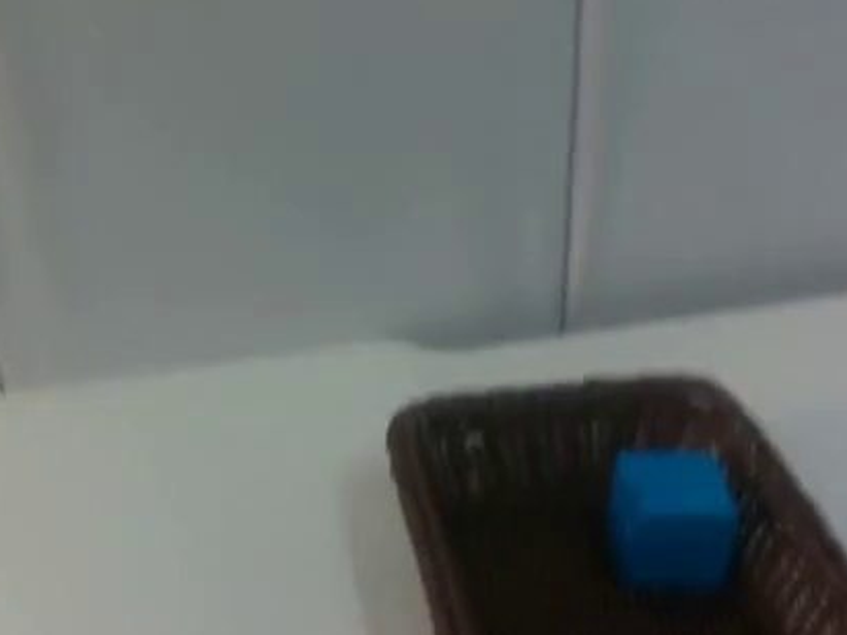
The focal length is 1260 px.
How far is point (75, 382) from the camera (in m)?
0.871
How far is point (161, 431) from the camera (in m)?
0.817
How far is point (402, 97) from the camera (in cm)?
78.3
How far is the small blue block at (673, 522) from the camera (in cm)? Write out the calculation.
Actual size ≈ 7.0 cm
Endpoints: (673, 450), (673, 588)
Size in pixels = 588 - 450 = 138 px
Depth = focal length · actual size / size in pixels = 1260 · 7.0 / 138 = 63.9 cm
